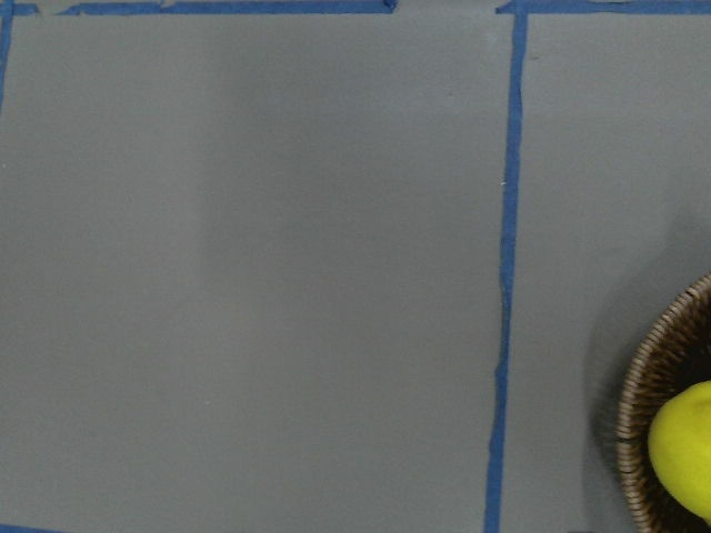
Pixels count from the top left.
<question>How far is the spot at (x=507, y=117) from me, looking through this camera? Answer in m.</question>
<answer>0.359 m</answer>
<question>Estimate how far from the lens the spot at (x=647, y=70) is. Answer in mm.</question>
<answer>351 mm</answer>
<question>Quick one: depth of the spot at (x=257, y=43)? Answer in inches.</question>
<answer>15.1 in</answer>
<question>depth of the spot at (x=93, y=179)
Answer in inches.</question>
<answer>15.3 in</answer>
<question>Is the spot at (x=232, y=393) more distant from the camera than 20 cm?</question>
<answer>yes</answer>
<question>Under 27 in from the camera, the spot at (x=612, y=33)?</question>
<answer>yes</answer>
